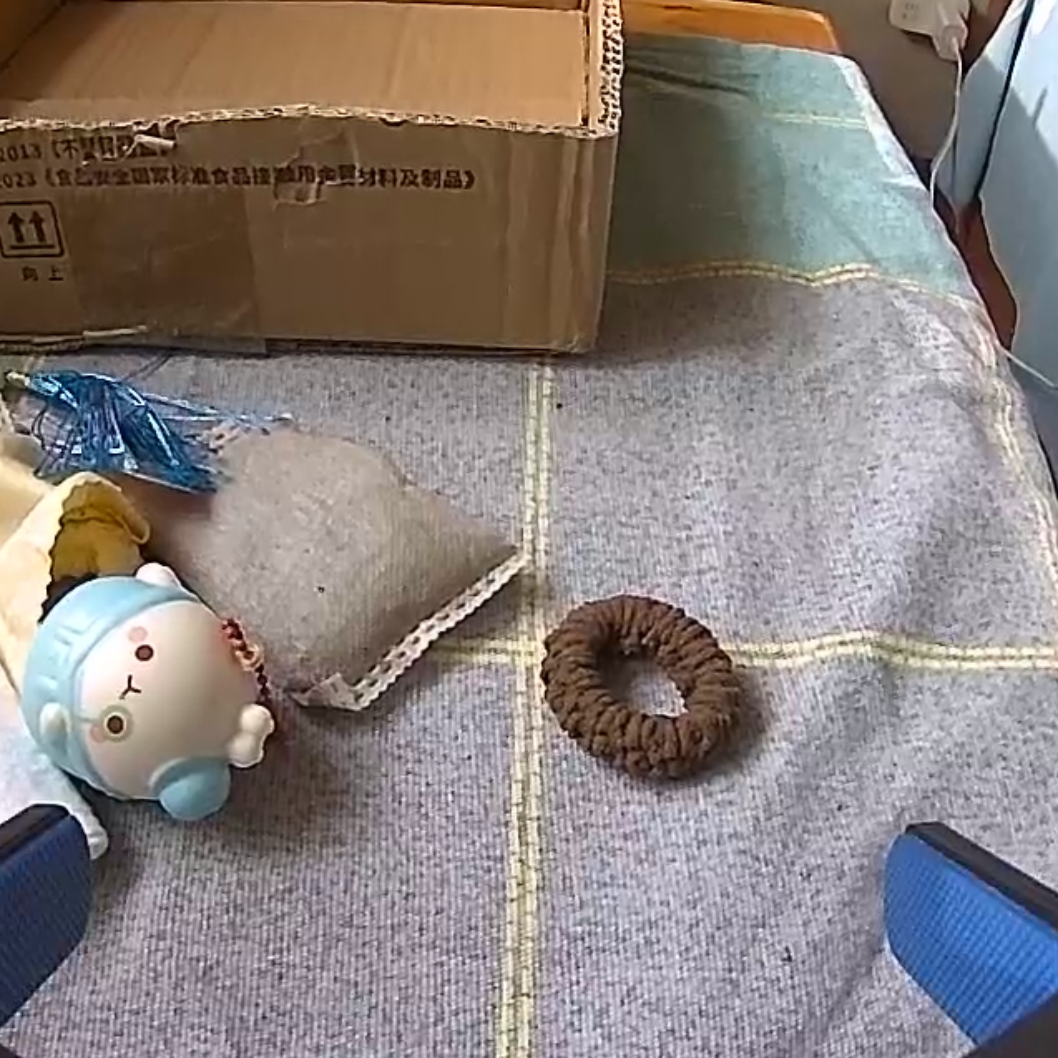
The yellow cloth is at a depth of 27.9 cm.
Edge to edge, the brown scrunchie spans 4.6 cm.
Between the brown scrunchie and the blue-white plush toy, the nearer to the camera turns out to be the blue-white plush toy.
